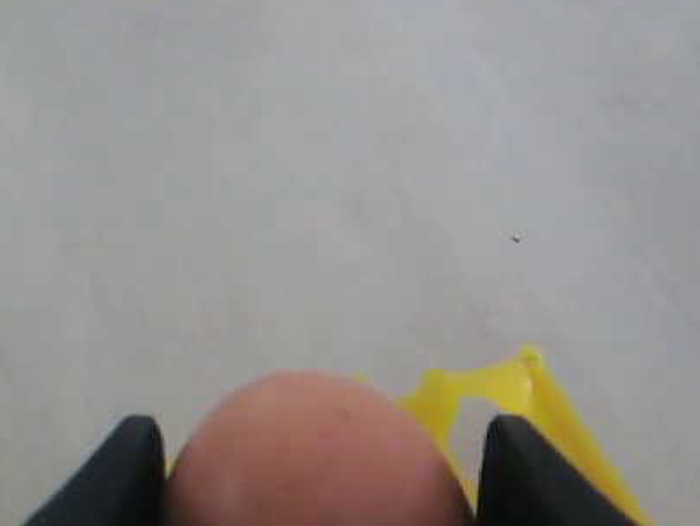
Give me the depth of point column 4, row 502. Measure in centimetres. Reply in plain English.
Seen from the camera, point column 4, row 502 lies at a depth of 18.8 cm.
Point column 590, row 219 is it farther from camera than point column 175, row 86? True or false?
false
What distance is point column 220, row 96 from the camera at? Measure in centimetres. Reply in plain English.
Point column 220, row 96 sits 25.3 cm from the camera.
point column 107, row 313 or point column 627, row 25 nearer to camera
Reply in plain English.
Comparing point column 107, row 313 with point column 627, row 25, the nearer to the camera is point column 107, row 313.
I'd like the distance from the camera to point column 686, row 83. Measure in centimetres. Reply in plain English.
From the lens, point column 686, row 83 is about 23.4 cm away.
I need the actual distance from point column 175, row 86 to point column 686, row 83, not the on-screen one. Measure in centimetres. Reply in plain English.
The actual distance between point column 175, row 86 and point column 686, row 83 is close to 14.5 cm.
